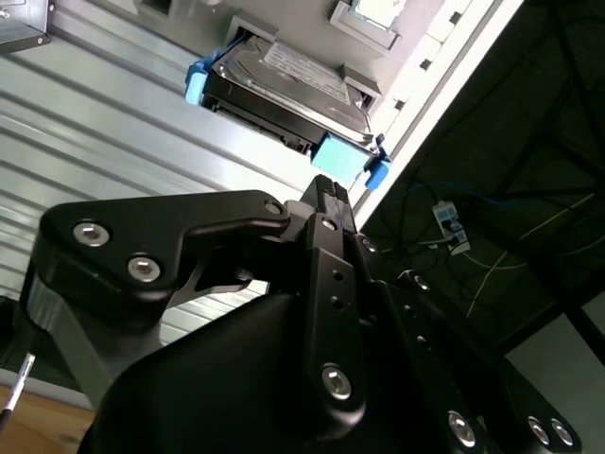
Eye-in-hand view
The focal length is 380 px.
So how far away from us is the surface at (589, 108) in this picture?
98.7 centimetres
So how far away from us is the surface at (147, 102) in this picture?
35.2 centimetres
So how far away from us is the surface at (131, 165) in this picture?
38.9 centimetres
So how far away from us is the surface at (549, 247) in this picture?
140.7 centimetres
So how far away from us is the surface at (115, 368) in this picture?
6.5 centimetres
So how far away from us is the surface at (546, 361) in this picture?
153.0 centimetres
